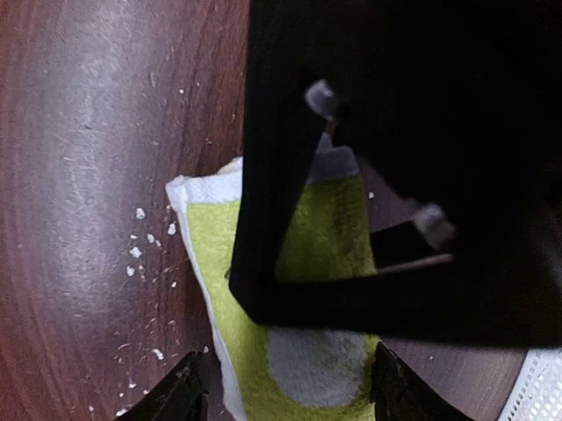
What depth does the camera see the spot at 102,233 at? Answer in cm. Approximately 9.7 cm.
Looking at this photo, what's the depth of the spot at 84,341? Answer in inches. I'd estimate 3.9 in.
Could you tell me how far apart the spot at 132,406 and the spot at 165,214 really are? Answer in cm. Roughly 9.9 cm.
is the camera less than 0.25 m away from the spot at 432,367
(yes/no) Yes.
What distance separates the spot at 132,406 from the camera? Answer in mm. Estimated at 110 mm.
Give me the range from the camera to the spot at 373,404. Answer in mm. Close to 82 mm.
